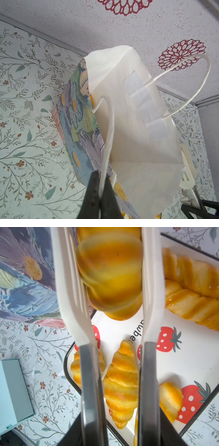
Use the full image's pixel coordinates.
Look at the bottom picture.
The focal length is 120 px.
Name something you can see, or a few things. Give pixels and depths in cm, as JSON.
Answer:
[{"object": "croissant", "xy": [111, 276], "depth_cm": 7.5}, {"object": "long loaf", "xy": [214, 303], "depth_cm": 17.2}]

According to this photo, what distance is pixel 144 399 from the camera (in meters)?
0.057

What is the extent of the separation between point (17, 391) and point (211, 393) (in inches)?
16.86

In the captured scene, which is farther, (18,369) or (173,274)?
(18,369)

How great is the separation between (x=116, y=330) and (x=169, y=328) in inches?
4.30

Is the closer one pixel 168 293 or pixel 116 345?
pixel 168 293

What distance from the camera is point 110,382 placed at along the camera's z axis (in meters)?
0.220

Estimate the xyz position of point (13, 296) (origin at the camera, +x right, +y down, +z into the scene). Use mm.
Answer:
(-127, -50, 178)

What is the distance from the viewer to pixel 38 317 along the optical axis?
245mm

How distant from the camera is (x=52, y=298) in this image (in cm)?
20.2

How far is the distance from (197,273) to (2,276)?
0.266 metres

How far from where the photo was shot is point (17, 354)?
0.393 metres

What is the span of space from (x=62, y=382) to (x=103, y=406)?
28.8cm

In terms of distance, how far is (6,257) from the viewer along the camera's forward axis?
13.6 cm

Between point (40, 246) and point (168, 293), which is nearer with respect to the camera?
point (40, 246)

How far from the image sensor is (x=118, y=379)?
21.4 cm

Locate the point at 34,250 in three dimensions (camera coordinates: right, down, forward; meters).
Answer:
(-0.095, -0.104, 0.167)

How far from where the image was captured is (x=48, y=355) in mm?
344
